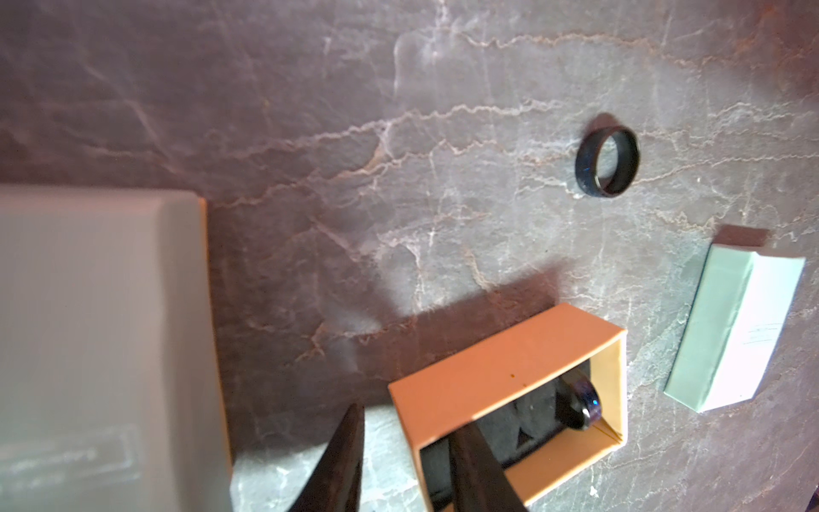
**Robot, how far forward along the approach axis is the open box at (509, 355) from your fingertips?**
Roughly 9 mm

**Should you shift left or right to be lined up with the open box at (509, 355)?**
Right

